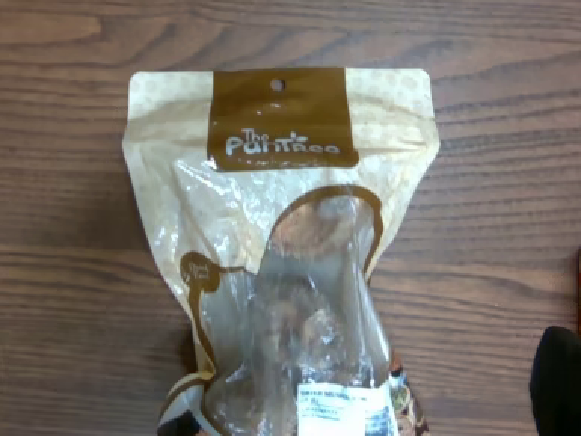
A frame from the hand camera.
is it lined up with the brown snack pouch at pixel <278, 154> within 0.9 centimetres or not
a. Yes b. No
b
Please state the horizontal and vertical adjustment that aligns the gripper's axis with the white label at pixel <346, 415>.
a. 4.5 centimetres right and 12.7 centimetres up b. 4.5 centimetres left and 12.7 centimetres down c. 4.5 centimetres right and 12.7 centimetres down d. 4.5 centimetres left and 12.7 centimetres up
c
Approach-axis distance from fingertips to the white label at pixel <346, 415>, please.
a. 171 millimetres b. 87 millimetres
b
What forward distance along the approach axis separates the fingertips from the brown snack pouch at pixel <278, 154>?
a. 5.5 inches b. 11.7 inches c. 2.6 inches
a
